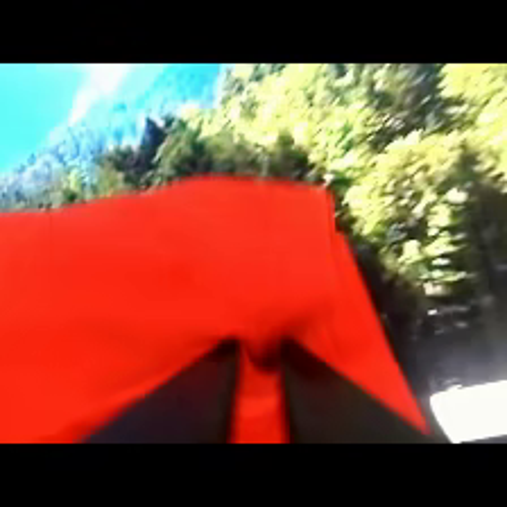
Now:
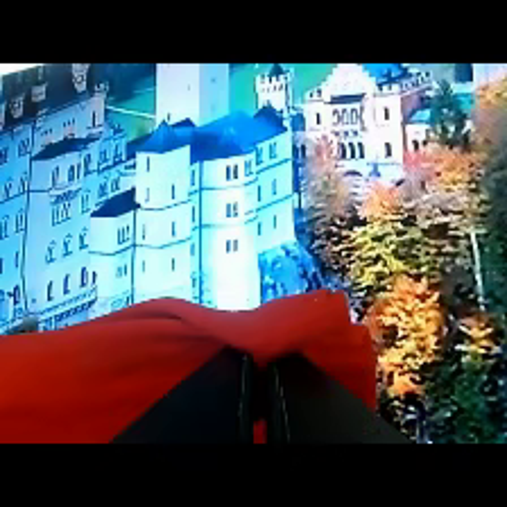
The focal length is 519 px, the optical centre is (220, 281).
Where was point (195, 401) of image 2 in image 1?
on the gripper
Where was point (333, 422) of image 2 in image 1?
on the gripper
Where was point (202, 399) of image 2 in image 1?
on the gripper
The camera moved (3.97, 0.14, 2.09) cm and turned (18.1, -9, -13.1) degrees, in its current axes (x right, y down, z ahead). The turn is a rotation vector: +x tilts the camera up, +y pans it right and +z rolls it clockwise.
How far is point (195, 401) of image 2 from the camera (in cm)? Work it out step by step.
Same point in image 1: it moves with the camera, so can't triangulate
Estimated depth ≈ 11.8 cm
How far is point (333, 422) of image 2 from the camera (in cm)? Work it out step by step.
Same point in image 1: it moves with the camera, so can't triangulate
Estimated depth ≈ 11.0 cm
